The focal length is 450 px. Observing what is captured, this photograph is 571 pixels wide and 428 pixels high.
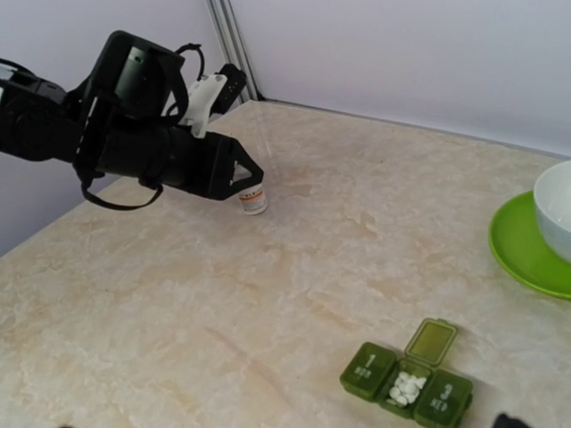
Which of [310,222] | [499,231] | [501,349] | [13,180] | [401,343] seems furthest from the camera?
[13,180]

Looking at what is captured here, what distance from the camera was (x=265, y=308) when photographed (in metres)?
0.423

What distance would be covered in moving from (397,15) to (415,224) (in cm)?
31.0

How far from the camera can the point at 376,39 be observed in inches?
25.10

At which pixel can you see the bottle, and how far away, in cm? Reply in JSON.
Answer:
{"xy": [252, 199], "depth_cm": 53.9}

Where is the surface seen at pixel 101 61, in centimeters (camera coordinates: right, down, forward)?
(-14.9, -12.6, 35.2)

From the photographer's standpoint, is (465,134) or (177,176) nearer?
(177,176)

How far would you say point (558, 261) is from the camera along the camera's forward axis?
0.364 meters

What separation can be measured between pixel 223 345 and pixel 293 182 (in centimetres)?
26.0

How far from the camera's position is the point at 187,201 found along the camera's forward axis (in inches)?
24.56

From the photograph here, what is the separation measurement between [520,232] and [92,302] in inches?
18.18

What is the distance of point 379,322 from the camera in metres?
0.376

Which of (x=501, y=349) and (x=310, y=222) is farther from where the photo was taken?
(x=310, y=222)

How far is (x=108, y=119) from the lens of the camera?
366mm

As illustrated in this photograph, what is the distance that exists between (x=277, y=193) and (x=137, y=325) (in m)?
0.240

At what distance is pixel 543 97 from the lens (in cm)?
50.0

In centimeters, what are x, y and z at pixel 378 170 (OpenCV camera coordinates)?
(12.3, -5.5, 56.4)

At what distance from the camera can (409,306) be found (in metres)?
0.381
